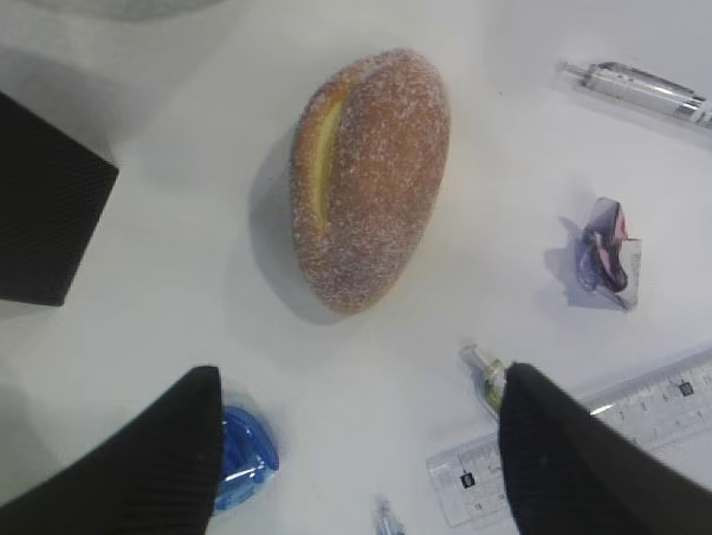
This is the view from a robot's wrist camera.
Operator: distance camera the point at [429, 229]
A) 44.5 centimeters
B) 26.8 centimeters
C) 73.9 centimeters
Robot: B
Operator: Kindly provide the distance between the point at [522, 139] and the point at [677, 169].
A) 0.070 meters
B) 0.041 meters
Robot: A
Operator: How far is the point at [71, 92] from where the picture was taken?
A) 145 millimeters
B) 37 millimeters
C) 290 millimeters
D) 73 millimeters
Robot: C
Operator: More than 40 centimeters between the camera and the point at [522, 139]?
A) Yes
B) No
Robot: B
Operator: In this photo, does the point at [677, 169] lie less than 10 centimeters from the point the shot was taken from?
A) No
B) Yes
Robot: A
